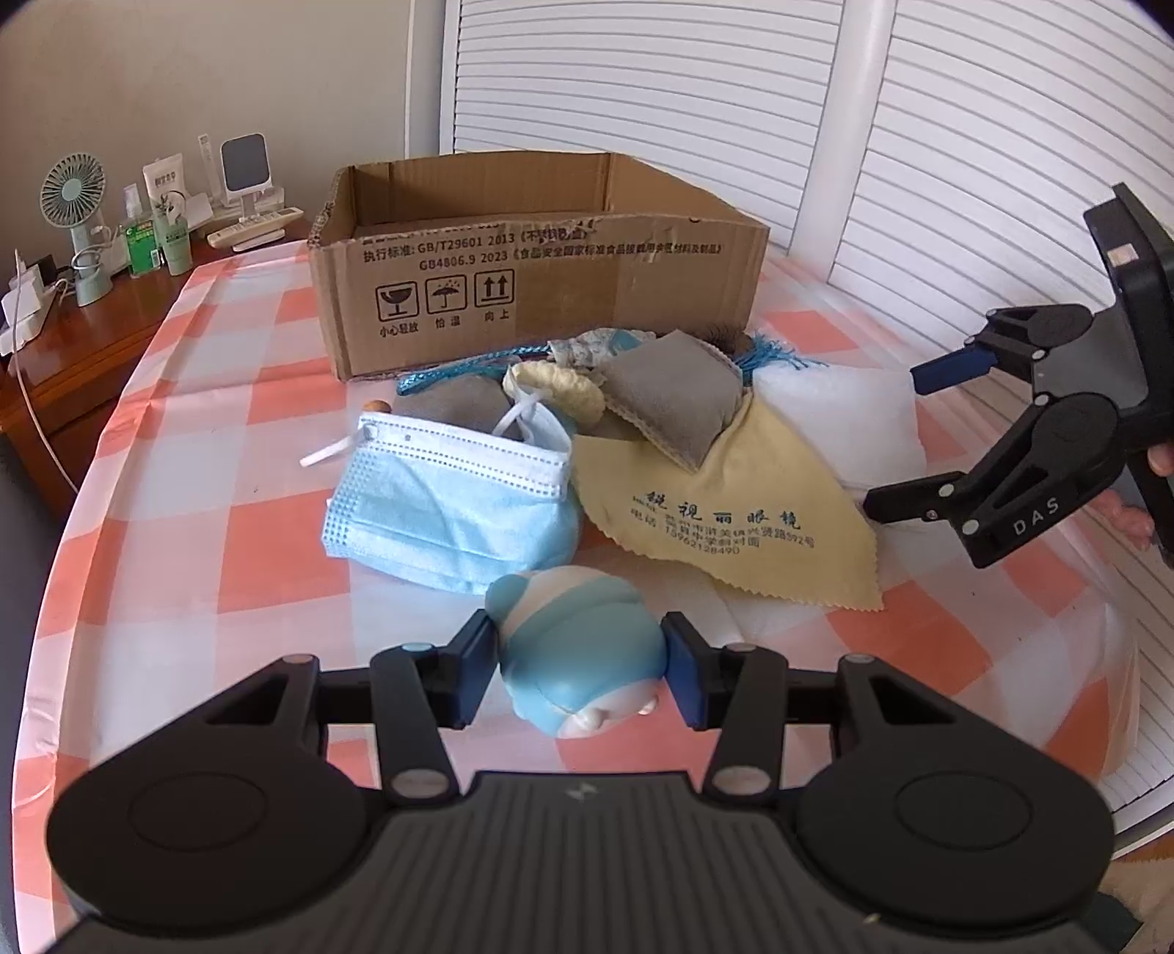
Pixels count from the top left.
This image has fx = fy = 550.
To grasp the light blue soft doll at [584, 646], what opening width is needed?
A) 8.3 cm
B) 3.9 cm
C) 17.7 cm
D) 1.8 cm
B
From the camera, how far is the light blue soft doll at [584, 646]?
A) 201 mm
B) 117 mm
B
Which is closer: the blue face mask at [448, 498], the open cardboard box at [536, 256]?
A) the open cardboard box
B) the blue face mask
B
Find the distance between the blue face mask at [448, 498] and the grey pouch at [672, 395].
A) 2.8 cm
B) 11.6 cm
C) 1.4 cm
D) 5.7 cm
B
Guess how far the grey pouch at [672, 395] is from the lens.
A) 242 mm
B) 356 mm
A
